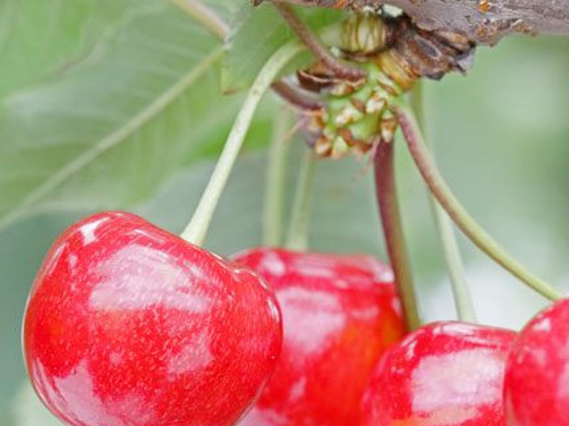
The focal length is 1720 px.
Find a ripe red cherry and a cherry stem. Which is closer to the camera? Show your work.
Ripe red cherry: pixel (148, 336), depth ≈ 15.3 cm
Cherry stem: pixel (448, 234), depth ≈ 18.3 cm
Comparison: 15.3 < 18.3
Closer to the camera: ripe red cherry
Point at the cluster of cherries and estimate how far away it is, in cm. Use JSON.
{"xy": [207, 371], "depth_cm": 15.4}
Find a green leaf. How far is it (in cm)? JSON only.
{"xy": [94, 129], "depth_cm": 21.4}
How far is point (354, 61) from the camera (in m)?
0.175
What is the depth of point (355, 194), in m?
0.241
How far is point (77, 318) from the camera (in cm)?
15.4
